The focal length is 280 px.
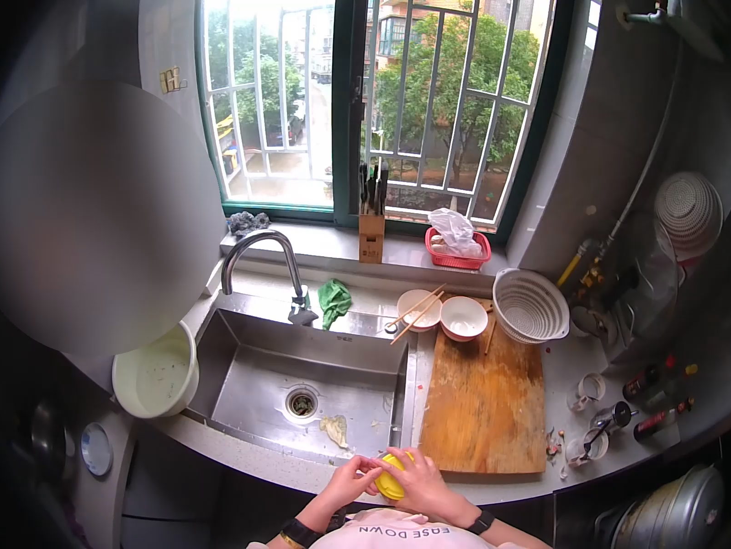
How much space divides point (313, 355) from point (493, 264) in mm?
691

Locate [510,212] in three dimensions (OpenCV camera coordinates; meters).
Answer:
(0.451, -0.192, 0.780)

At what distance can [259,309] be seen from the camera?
0.812m

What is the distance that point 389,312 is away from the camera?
82.7 centimetres

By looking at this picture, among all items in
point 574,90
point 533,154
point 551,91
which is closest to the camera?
point 574,90

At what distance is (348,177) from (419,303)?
1.406 feet

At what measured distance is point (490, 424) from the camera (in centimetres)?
54.4

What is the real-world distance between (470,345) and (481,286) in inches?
7.72

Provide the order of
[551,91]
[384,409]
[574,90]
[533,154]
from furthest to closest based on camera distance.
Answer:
[384,409] > [533,154] > [551,91] > [574,90]

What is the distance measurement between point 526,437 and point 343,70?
3.312 ft

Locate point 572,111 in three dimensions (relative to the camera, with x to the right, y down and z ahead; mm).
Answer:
(474, -382, 438)

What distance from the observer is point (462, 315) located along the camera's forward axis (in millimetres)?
700

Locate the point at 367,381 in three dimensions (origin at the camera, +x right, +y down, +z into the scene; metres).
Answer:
(0.002, 0.357, 0.895)

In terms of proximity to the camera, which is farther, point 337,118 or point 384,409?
point 384,409

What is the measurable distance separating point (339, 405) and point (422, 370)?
1.065 feet

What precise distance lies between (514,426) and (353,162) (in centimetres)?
85.2

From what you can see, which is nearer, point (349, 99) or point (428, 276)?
point (349, 99)

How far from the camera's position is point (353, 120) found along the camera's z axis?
0.690 meters

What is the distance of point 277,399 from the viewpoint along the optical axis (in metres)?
0.844

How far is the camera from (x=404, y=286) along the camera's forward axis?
875mm

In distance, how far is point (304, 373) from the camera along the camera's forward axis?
35.85 inches

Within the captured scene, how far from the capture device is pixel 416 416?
0.614 m

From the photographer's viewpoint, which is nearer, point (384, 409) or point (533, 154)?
point (533, 154)
